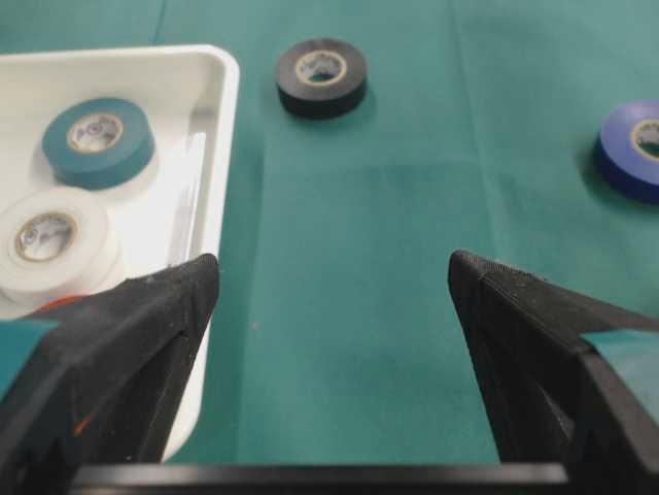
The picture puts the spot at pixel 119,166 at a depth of 0.428 meters.
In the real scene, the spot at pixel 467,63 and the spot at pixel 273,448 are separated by 0.318 meters, point to point.
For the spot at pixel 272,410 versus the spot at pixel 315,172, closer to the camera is the spot at pixel 272,410.
